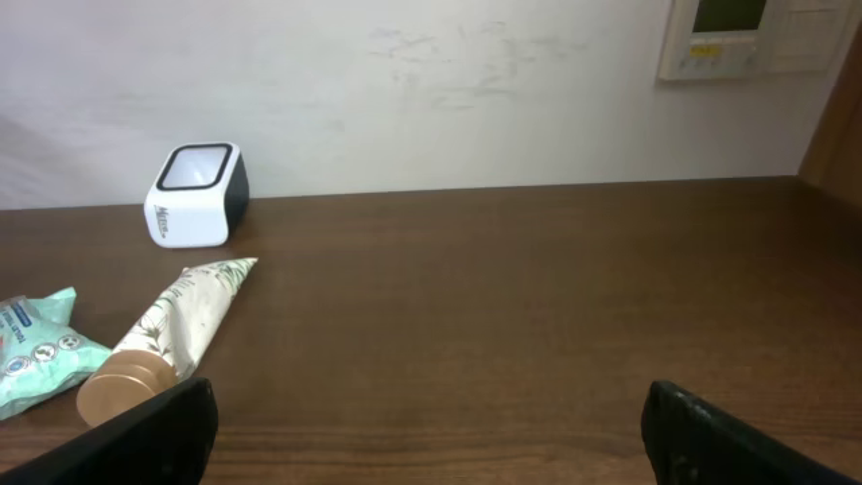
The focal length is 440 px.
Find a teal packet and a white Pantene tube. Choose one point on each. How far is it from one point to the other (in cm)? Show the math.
Teal packet: pixel (49, 356), depth ≈ 30.0 cm
White Pantene tube: pixel (154, 359), depth ≈ 29.5 cm
Difference across the image ≈ 7.7 cm
Depth difference = 30.0 - 29.5 = 0.5 cm
Straight-line distance = sqrt(difference across the image^2 + depth difference^2) = sqrt(7.7^2 + 0.5^2) = 7.7 cm
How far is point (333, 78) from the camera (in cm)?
55.6
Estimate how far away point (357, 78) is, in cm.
55.7
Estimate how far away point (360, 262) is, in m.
0.470
